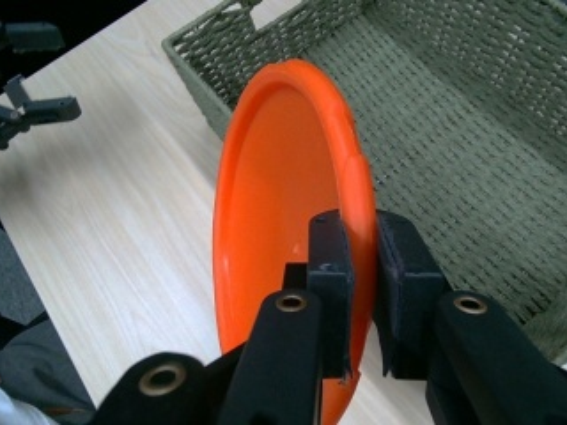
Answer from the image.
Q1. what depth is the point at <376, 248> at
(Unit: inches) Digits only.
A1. 3.5

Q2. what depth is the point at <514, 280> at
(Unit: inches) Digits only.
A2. 12.8

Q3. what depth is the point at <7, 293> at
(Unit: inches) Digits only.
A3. 49.1

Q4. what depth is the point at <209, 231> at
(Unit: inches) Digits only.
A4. 16.0

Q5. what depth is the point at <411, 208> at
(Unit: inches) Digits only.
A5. 14.5

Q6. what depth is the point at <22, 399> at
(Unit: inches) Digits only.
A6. 18.3

